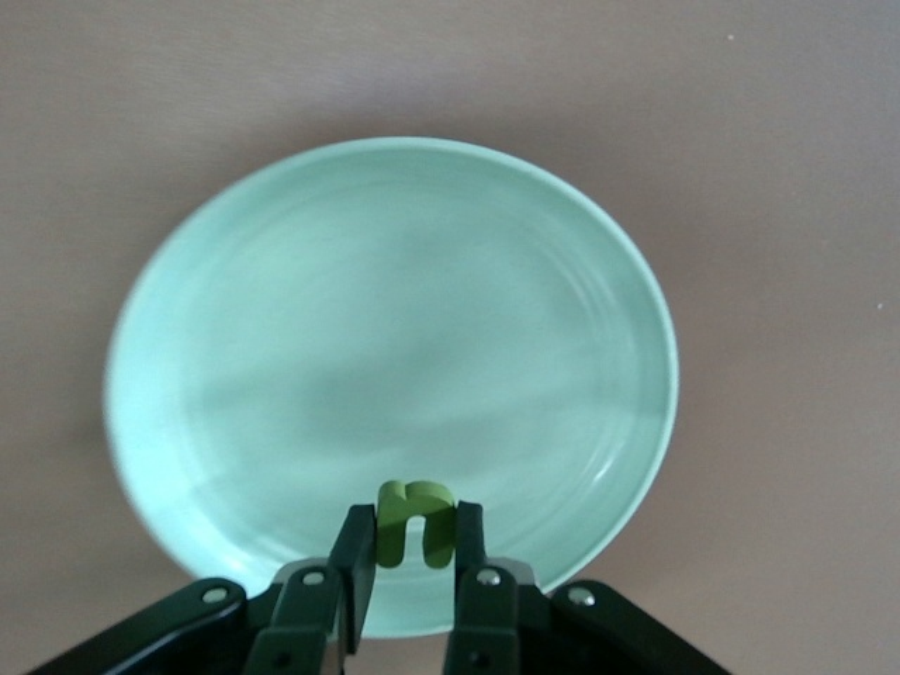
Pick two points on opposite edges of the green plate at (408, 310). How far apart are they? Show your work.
Physical span: about 18.8 cm
Edge pixels: (109, 370), (676, 359)
Span in the image = sqrt((676 - 109)^2 + (370 - 359)^2) = 567 px
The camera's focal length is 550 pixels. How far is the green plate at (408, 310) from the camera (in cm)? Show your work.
Distance = focal length * physical span / span in the image = 550 * 18.8 / 567 = 18.2 cm
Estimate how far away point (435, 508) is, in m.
0.154
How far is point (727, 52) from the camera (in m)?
0.184
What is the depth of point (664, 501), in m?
0.253
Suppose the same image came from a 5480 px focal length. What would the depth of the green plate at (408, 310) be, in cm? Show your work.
Distance = focal length * physical span / span in the image = 5480 * 18.8 / 567 = 181.7 cm
